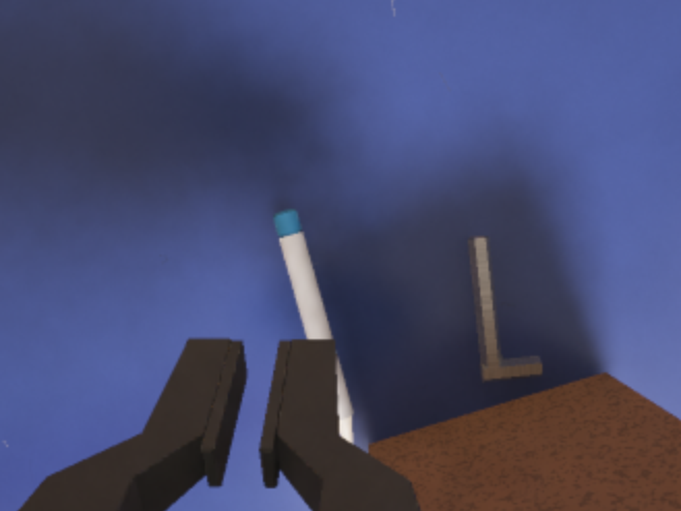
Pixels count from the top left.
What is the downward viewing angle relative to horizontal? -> 86 deg
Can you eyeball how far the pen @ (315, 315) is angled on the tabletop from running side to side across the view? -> 74 deg
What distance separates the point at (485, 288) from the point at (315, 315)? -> 61 mm
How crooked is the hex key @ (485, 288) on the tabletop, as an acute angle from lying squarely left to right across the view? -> 84 deg
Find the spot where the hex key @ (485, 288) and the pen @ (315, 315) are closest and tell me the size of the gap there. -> 48 mm
